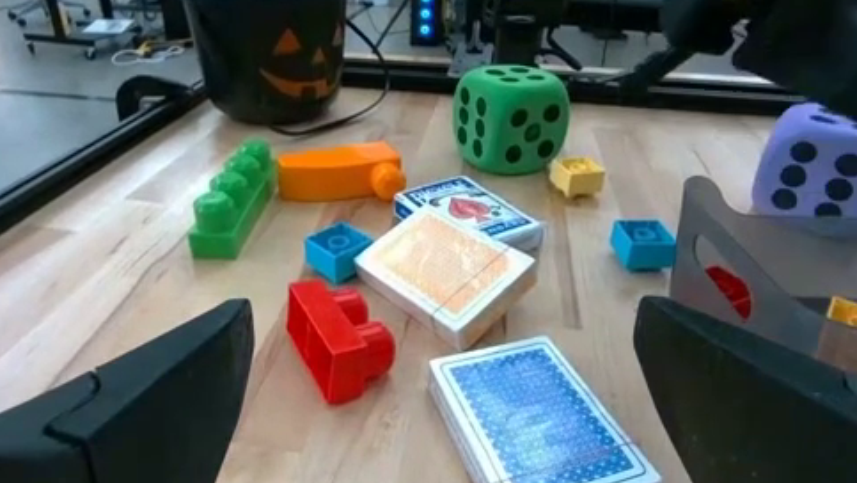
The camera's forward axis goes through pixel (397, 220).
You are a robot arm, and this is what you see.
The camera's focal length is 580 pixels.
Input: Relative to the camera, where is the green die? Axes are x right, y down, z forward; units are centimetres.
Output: (10.0, -8.8, 48.7)
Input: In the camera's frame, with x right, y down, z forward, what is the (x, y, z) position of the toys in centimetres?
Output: (2.6, 5.6, 31.5)
